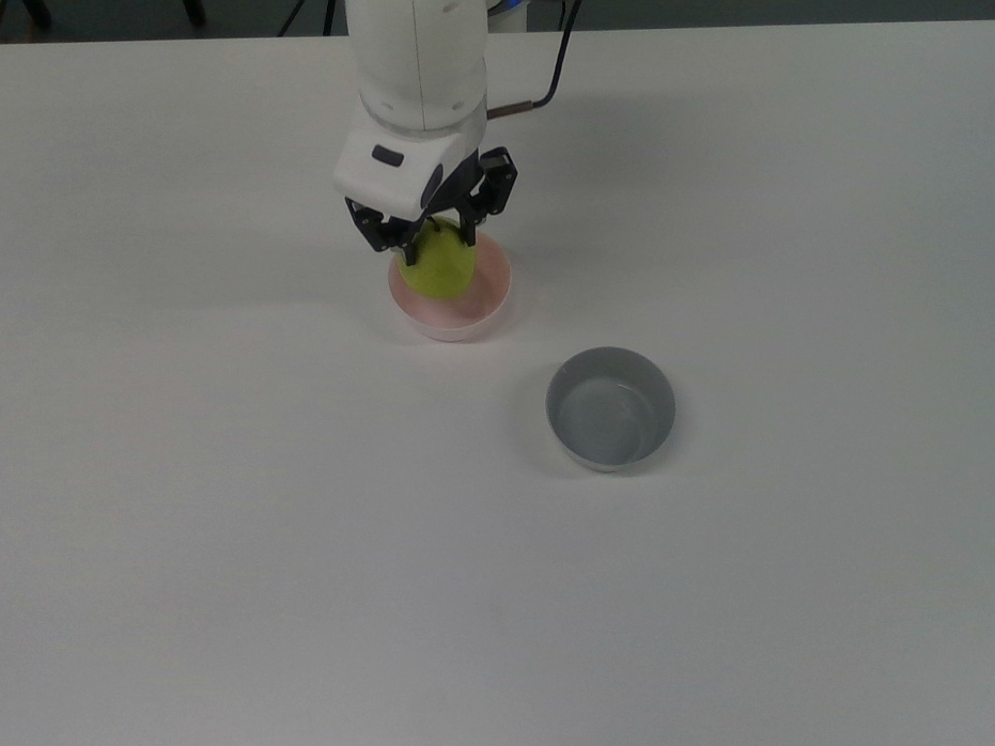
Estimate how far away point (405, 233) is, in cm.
78.4
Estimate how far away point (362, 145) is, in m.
0.641
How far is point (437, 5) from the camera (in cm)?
54.1
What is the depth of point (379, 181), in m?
0.638
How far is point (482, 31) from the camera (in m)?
0.589
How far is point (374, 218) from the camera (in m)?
0.760
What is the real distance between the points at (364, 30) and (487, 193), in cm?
26.3
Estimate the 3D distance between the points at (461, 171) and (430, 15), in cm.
16.8
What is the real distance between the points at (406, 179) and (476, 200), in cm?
18.6
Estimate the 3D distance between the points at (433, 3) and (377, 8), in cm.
3.2
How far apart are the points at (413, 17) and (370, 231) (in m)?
0.249
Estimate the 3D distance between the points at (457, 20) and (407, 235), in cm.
26.3
